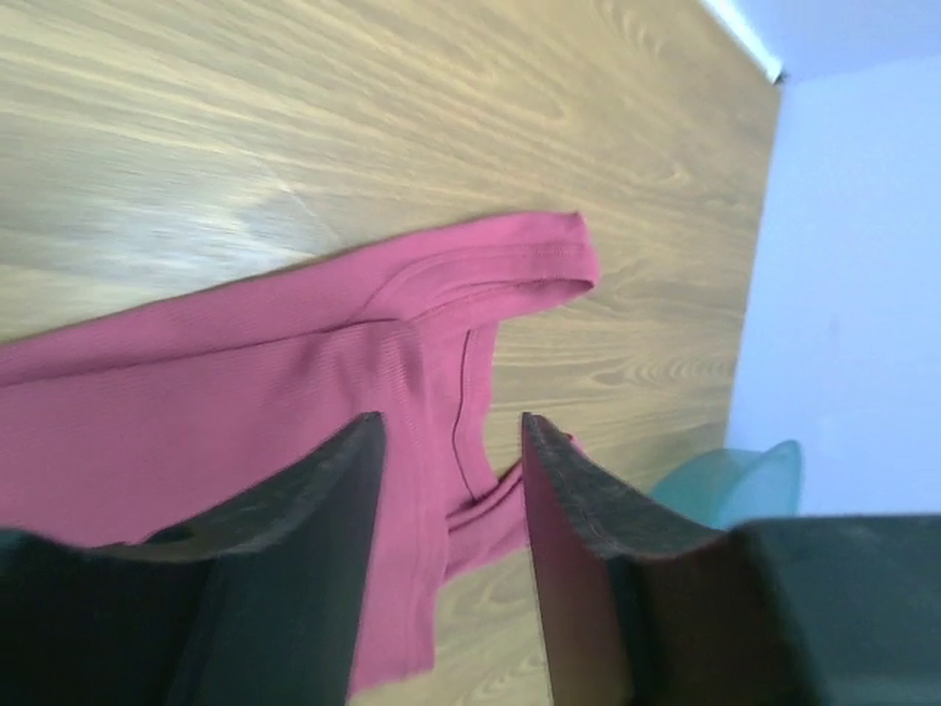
Measure the gap from the fingertips to the red rib cloth at <144, 415>. Report lengths in m. Tell me briefly. Roughly 0.126 metres.
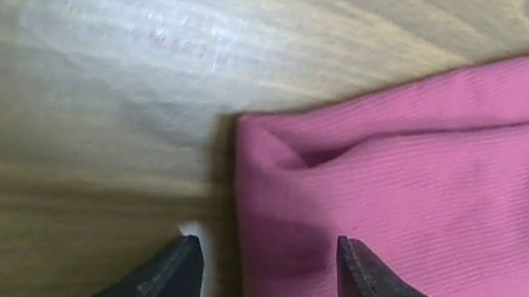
Measure the gap from the fingertips to the red rib cloth at <496, 182>. Report lengths in m. Tell me briefly. Roughly 0.101 metres.
